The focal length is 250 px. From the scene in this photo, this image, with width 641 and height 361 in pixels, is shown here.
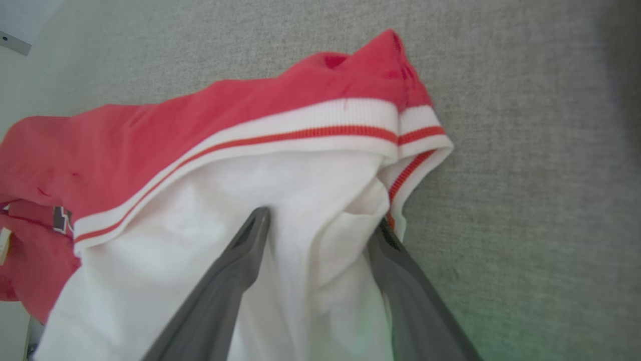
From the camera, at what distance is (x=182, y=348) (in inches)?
2.12

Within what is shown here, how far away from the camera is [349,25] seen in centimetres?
10.1

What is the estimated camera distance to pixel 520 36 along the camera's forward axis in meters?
0.079

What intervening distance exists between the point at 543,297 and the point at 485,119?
5.7cm

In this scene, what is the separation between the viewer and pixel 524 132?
0.247 feet

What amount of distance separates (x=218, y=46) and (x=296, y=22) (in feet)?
0.153

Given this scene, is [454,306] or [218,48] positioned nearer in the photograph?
[454,306]

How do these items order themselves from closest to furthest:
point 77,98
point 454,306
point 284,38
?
point 454,306, point 284,38, point 77,98

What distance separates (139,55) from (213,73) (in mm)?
79

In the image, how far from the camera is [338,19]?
0.339 feet

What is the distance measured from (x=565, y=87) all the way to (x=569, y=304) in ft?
0.214

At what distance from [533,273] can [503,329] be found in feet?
0.064

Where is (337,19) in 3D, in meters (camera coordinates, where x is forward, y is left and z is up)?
(0.103, -0.007, 0.070)

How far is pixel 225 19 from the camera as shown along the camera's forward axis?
0.129 metres

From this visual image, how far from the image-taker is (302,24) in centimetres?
10.9

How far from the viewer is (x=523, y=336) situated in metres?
0.071

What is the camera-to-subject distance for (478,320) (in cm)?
7.5

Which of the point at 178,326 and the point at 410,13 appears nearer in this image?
the point at 178,326

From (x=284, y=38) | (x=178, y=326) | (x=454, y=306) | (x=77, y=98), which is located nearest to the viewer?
(x=178, y=326)

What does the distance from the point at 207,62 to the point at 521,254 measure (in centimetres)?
15.9

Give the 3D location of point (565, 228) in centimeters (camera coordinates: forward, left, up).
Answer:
(6.9, -7.2, -1.3)

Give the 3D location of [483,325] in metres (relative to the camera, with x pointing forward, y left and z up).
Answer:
(0.075, -0.051, -0.044)

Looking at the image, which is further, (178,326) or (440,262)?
(440,262)
